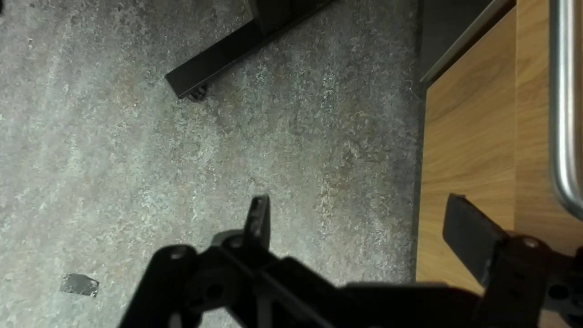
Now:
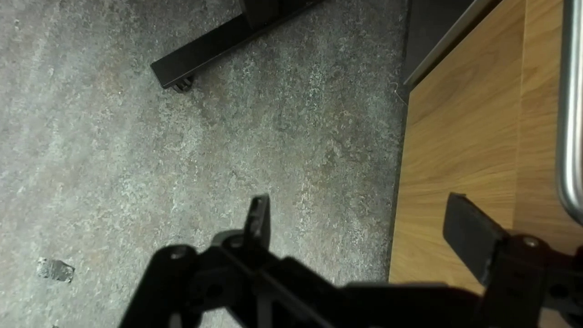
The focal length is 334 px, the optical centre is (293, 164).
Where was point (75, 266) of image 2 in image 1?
[99, 280]
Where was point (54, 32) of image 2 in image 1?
[67, 48]
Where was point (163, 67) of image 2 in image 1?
[177, 77]
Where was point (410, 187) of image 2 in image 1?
[433, 185]
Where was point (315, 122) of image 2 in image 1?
[331, 124]
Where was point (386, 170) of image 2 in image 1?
[405, 169]
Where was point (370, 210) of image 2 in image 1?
[392, 210]
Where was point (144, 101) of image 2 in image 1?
[159, 112]
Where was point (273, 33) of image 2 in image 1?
[284, 37]
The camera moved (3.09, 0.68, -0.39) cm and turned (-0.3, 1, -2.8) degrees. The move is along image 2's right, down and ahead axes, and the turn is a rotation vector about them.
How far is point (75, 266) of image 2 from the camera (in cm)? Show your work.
In image 1: (99, 280)
Lens distortion: small
Without the rotation = (99, 280) rotated by (0.3, -1, 2.8) degrees = (86, 269)
Shift in x = 86 - 75 = 11 px
Pixels from centre = 86 - 293 = -207 px
Depth = (focal length * move right - pixels from centre * move ahead) / shift = (334 * 3.09 - (-207) * (-0.39)) / 11 = (1032.06 - 80.73) / 11 = 951.33 / 11 = 86.5 cm
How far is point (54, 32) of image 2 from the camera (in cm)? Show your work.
In image 1: (67, 48)
Lens distortion: small
Without the rotation = (67, 48) rotated by (0.3, -1, 2.8) degrees = (64, 33)
Shift in x = 64 - 54 = 10 px
Pixels from centre = 64 - 293 = -229 px
Depth = (focal length * move right - pixels from centre * move ahead) / shift = (334 * 3.09 - (-229) * (-0.39)) / 10 = (1032.06 - 89.31) / 10 = 942.75 / 10 = 94.3 cm
